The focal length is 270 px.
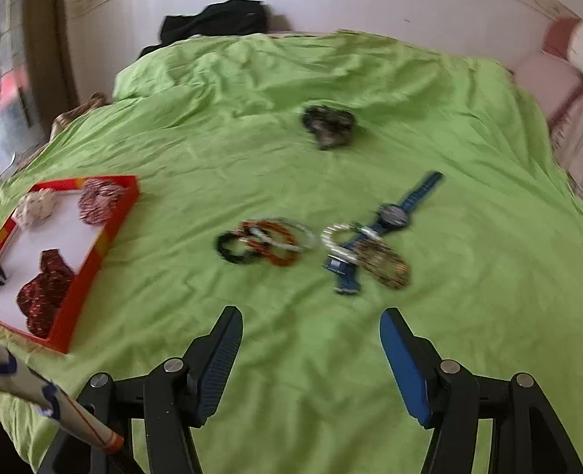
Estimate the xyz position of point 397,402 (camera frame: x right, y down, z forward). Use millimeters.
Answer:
(79, 128, 171)

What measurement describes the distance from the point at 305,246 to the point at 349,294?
72mm

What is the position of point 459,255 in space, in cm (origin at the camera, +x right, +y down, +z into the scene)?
(19.6, 2.1, 27.6)

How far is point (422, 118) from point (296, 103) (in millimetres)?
258

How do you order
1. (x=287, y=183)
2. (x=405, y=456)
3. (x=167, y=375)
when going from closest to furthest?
1. (x=167, y=375)
2. (x=405, y=456)
3. (x=287, y=183)

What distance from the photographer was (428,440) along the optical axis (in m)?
0.142

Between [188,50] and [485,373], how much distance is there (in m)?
0.827

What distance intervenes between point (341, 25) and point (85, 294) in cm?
88.0

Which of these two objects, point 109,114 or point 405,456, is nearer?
point 405,456

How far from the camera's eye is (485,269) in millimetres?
256

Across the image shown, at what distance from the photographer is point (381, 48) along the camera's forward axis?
46.3 cm

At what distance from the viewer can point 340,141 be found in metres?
0.438

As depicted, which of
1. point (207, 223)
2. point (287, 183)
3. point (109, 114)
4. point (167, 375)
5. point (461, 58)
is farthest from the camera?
point (109, 114)

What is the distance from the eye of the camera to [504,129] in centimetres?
37.5

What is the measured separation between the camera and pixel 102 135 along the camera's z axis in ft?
1.611

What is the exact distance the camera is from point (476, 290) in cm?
24.0

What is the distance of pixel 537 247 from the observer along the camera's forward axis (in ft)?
0.876

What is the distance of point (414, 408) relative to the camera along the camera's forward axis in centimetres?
6.4

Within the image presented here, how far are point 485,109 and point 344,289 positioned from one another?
1.493ft

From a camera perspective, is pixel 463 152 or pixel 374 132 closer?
pixel 463 152

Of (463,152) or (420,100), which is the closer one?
(463,152)

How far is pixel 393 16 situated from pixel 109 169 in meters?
0.832

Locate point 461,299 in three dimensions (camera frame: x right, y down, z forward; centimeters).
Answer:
(17.3, 6.4, 23.5)
